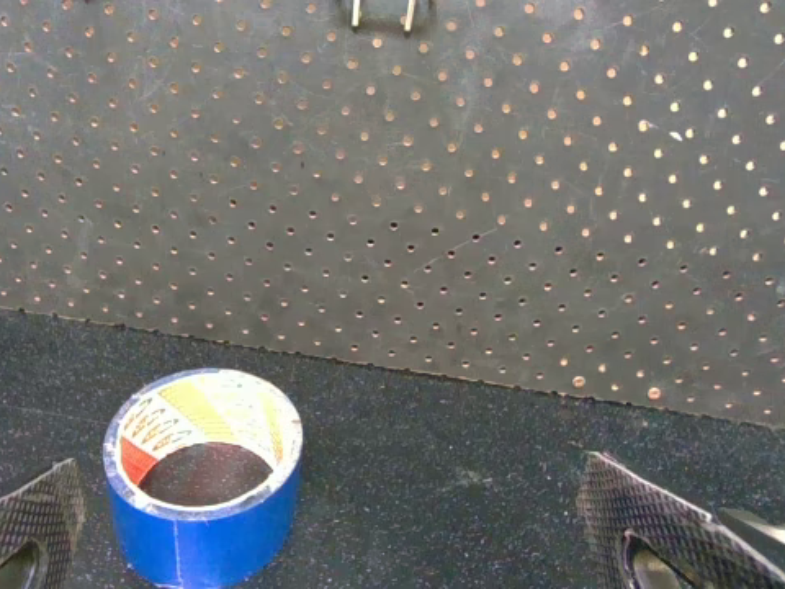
(1) Of the tape roll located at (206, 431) and the pegboard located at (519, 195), which is nearer to your fingertips?
Solution: The tape roll
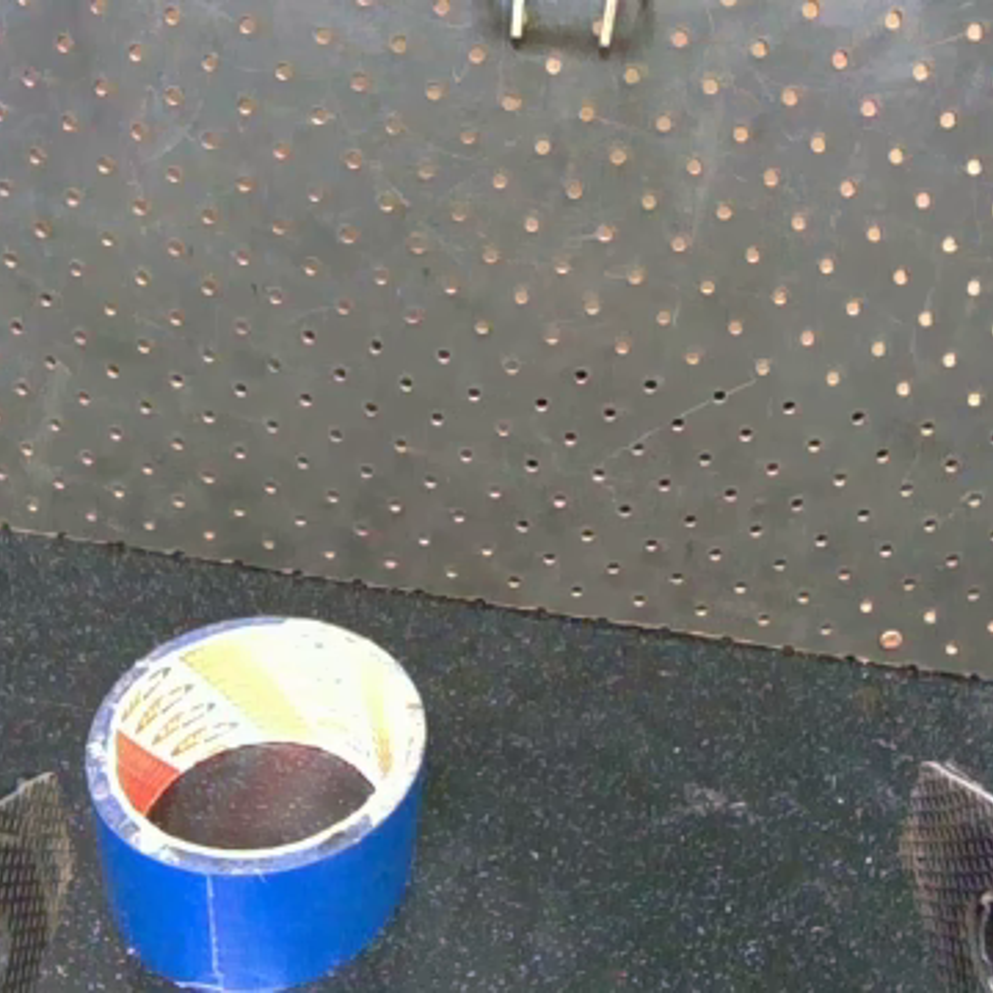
(2) Of the pegboard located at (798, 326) and the tape roll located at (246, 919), which is nearer to your fingertips?
Solution: The tape roll
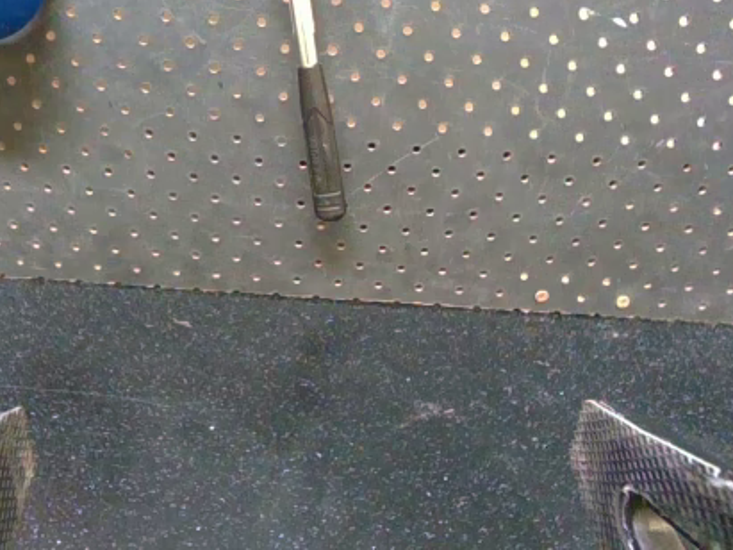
(3) Of the hammer and the pegboard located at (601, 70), which is nearer to your fingertips?
Solution: The hammer
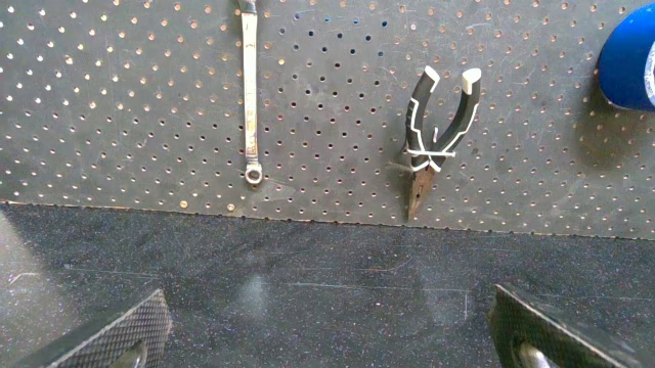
(4) Of the pegboard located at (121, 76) and the wrench, which is nearer to your fingertips?
Solution: The wrench
